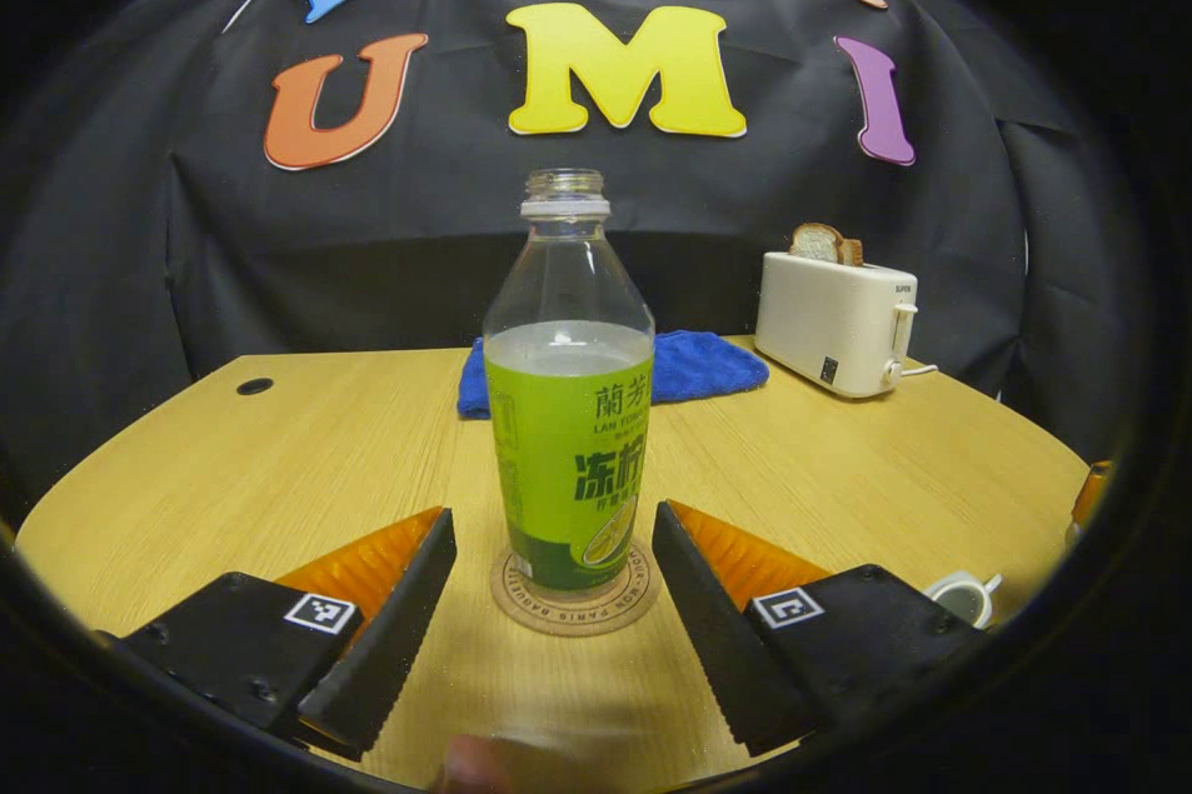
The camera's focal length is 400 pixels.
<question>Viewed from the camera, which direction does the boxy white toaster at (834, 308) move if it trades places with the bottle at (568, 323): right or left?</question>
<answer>left</answer>
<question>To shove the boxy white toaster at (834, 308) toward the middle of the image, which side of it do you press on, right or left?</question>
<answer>right</answer>
